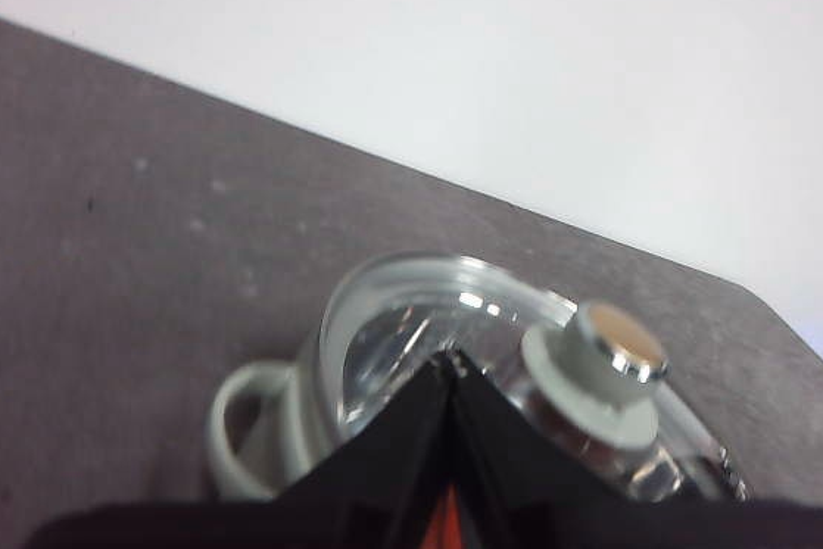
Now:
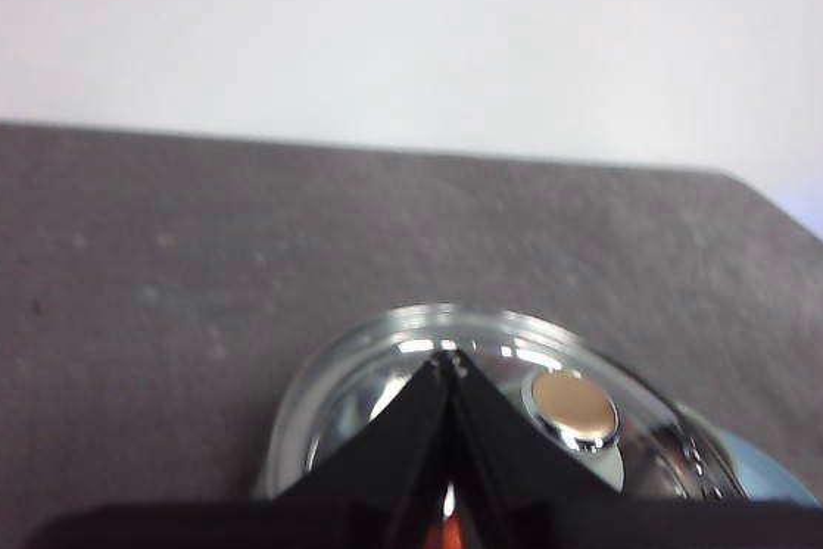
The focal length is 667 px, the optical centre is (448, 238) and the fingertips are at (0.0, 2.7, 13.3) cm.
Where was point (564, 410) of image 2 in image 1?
[619, 337]
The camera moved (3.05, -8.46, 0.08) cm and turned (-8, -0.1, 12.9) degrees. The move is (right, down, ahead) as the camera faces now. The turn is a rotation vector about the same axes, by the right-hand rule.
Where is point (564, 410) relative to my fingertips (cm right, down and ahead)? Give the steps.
Match in image 1: (619, 337)
Lens distortion: small
Corrected for the turn = (619, 337) rotated by (8, 0.1, -12.9) degrees = (626, 204)
Shift in y = 204 - 410 = -206 px
Pixels from centre = 204 - 238 = -34 px
Depth = (focal length * move down - pixels from centre * move ahead) / shift = (667 * (-8.46) - (-34) * 0.08) / (-206) = (-5642.82 - (-2.72)) / (-206) = -5640.1 / (-206) = 27.4 cm
Right of the camera = (x - centre x) * depth / focal length = (564 - 448) * 27.4 / 667 = 4.8 cm
Down from the camera = (y - centre y) * depth / focal length = (410 - 238) * 27.4 / 667 = 7.1 cm
Offset = (right, down, depth) - fingertips = (4.8, 7.1, 27.4) - (0.0, 2.7, 13.3) = (4.8, 4.4, 14.1) cm
Is that point where the fingertips would close? no
